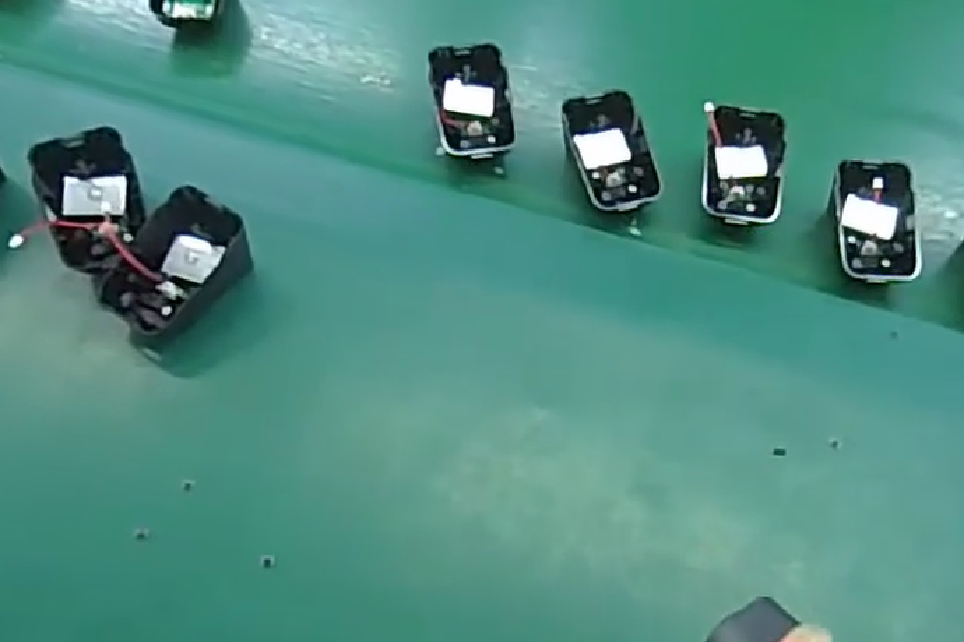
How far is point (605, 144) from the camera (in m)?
0.51
